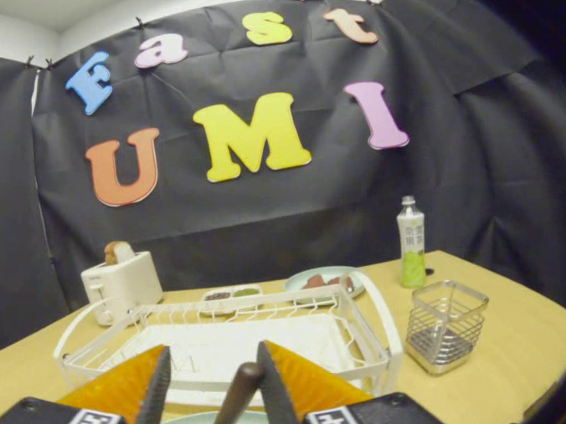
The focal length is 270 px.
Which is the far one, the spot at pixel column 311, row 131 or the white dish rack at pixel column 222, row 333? the spot at pixel column 311, row 131
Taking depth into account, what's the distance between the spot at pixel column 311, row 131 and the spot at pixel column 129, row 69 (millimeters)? 793 millimeters
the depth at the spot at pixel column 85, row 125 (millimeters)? 832 millimeters
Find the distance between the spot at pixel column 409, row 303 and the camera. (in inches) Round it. 18 inches
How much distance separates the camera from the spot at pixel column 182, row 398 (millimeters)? 222 millimeters
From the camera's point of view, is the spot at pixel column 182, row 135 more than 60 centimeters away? yes
